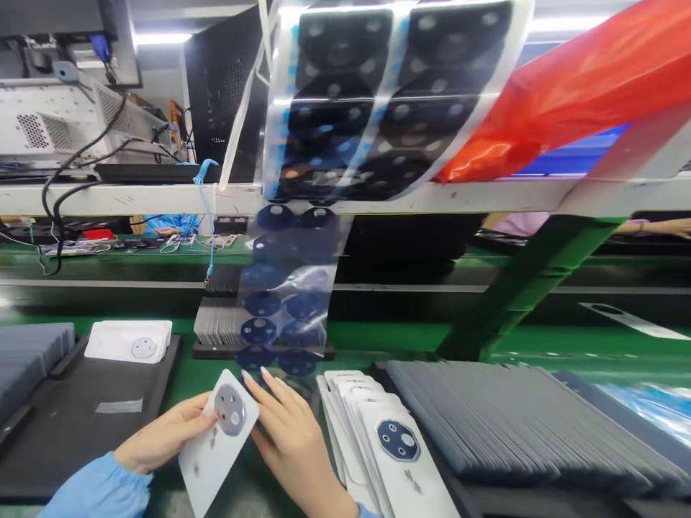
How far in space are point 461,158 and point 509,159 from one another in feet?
0.15

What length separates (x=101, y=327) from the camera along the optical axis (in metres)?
0.34

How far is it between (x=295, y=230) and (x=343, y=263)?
2.918ft

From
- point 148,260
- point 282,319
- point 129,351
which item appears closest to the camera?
point 282,319

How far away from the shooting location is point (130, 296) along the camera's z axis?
59.1 cm

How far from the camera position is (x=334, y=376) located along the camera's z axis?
0.46 m

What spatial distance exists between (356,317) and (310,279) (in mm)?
695

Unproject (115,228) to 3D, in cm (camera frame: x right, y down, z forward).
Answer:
(-142.5, -28.9, 107.5)

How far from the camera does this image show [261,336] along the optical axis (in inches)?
11.83

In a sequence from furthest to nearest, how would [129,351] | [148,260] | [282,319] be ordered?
[148,260], [129,351], [282,319]

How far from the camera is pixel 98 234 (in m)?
0.84

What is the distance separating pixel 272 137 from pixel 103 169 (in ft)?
1.14

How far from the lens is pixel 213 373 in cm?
42.1

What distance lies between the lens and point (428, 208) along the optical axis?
0.41 m

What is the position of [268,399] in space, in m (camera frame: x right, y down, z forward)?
(-0.084, 0.229, 0.269)

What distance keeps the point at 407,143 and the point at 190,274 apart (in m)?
1.21

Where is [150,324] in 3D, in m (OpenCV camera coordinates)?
(-0.407, 0.203, 0.394)

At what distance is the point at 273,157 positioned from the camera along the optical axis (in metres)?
0.17

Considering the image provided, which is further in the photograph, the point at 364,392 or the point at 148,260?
the point at 148,260

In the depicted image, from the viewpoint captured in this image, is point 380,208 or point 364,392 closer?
point 380,208

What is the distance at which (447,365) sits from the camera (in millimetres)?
522

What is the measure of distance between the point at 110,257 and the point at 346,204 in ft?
3.68
